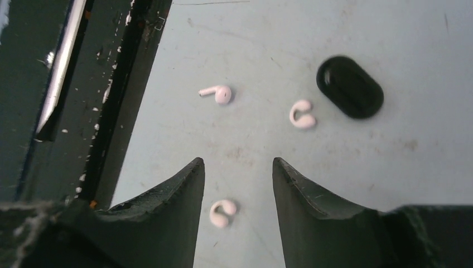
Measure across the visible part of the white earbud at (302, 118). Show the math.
True size ≈ 2.7 cm
Edge pixels: (297, 101), (305, 128)
Apparent size = √((305 − 297)² + (128 − 101)²) = 28 px
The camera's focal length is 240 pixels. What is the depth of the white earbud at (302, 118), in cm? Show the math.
Distance from the camera = focal length × true size / apparent size = 240 × 2.7 / 28 = 23.1 cm
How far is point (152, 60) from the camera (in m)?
0.246
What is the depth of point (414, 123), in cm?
23.1
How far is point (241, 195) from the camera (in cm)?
23.9
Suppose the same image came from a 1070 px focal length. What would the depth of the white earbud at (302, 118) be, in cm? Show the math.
Distance from the camera = focal length × true size / apparent size = 1070 × 2.7 / 28 = 103.2 cm
